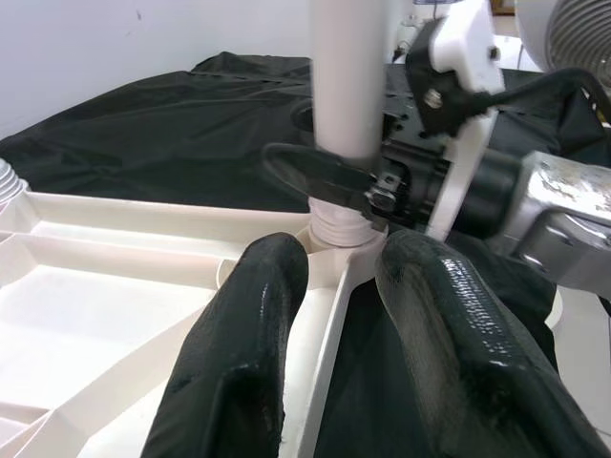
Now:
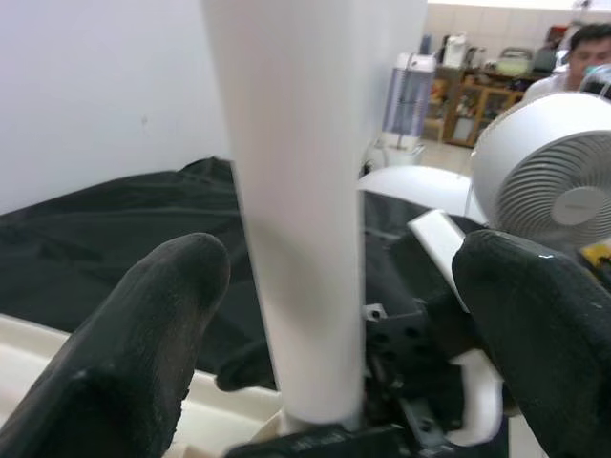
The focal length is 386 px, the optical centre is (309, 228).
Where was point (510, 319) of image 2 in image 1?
on the gripper
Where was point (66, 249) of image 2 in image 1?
[86, 153]
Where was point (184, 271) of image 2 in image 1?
on the gripper
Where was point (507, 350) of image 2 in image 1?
on the gripper
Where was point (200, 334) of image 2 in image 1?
on the gripper
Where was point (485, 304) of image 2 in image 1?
on the gripper
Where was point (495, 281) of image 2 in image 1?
on the gripper
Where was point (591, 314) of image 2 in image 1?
on the gripper
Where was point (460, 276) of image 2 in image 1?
on the gripper
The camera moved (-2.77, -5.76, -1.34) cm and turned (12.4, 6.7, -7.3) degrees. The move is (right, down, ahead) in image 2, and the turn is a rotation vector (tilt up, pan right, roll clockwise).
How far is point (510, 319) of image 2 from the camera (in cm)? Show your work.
Same point in image 1: it moves with the camera, so can't triangulate
Depth ≈ 7.8 cm
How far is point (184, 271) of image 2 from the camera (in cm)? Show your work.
Same point in image 1: it moves with the camera, so can't triangulate
Depth ≈ 7.7 cm
